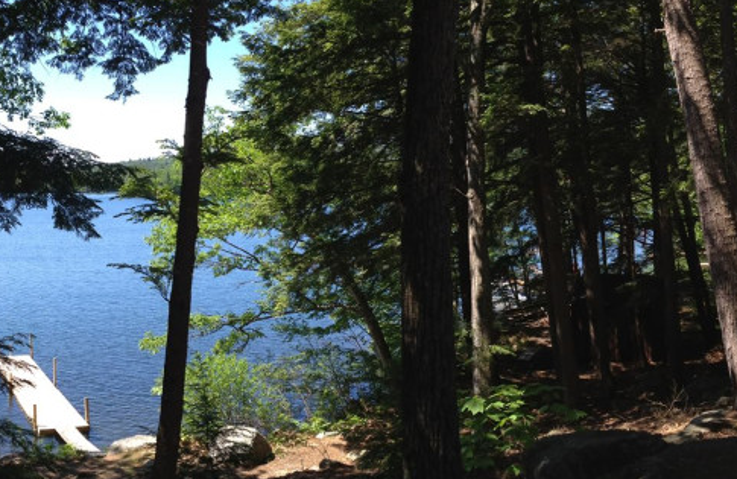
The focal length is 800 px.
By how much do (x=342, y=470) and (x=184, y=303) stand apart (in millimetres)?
5638

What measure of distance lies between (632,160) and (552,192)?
9.55ft

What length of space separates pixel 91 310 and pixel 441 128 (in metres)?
37.8

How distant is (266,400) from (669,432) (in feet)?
36.2

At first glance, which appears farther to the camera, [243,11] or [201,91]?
[243,11]

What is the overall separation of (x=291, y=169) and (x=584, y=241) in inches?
251

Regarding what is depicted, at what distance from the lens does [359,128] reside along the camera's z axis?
14754 millimetres

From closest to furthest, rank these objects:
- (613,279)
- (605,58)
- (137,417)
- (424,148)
(424,148) < (605,58) < (613,279) < (137,417)

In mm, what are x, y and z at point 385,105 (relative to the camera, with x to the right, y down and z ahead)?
(323, -2507, 14944)

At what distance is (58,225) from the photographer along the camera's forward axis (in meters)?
9.50

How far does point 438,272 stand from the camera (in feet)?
23.3

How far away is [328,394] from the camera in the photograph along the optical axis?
16.4m

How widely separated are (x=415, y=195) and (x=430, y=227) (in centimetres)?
31

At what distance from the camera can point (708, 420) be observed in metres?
8.85

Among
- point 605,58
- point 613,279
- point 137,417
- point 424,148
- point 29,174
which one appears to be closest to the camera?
point 424,148

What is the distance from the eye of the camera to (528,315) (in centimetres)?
2107

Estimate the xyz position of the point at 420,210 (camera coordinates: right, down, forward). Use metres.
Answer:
(0.46, -0.26, 7.09)

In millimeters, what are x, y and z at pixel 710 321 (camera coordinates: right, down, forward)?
(8277, 1999, 18749)

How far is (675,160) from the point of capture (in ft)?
48.9

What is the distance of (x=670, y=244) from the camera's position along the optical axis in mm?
14997

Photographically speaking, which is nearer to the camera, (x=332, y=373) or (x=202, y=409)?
(x=202, y=409)

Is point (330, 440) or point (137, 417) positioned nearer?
point (330, 440)

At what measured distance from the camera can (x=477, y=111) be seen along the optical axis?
12371 mm
